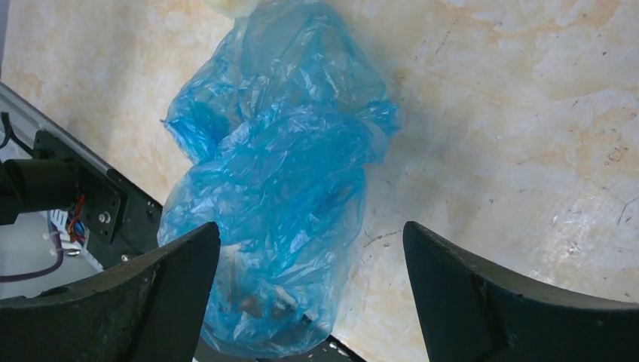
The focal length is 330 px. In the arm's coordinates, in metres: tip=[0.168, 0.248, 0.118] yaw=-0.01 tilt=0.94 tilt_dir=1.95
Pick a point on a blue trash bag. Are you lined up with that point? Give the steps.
Blue trash bag: pixel (282, 117)
Spot straight below the gripper: (379, 207)
Error right in the picture ~ -0.045 m
Error up in the picture ~ 0.061 m
Picture right, in the arm's axes = (cos(yaw), sin(yaw)) = (cos(-0.01), sin(-0.01)) = (1.000, -0.010)
Picture up, in the arm's axes = (-sin(yaw), cos(yaw)) = (0.010, 1.000)
Move = error right * picture right + error up * picture up = -0.045 * (1.000, -0.010) + 0.061 * (0.010, 1.000) = (-0.044, 0.061) m
Goal = tip + move = (0.168, 0.248) + (-0.044, 0.061) = (0.124, 0.309) m
Length of the move = sqrt((-0.044)**2 + 0.061**2) = 0.075 m
Lined up (within 0.02 m)? 0.075 >= 0.02, so no
